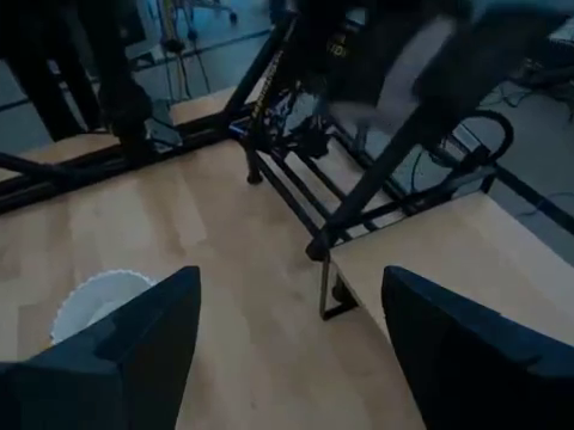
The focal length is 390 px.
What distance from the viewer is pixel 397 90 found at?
1.270 ft

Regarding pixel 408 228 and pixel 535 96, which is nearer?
pixel 408 228

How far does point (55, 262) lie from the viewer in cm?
59.6

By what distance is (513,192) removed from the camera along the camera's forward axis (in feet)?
5.481

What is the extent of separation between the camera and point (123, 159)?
0.744 m

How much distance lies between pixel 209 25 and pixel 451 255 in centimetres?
315.4

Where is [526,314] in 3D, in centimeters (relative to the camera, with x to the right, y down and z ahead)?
(20.9, 8.8, 35.7)

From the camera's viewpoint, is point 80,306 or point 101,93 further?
point 101,93

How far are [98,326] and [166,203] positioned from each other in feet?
2.089

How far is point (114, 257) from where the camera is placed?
0.598 metres

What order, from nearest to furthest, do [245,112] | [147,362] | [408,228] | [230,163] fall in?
[147,362] → [408,228] → [245,112] → [230,163]

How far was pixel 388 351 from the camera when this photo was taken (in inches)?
19.21

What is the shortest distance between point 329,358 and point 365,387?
0.051m

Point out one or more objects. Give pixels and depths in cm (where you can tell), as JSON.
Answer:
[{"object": "wooden board shelf", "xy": [465, 269], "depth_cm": 39.1}, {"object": "rack", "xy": [285, 179]}]

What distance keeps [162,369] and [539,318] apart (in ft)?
1.230

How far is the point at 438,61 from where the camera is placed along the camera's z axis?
1.155 feet

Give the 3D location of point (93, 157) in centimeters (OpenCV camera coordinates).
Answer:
(-39.2, -11.8, 75.1)

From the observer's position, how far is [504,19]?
0.315 m
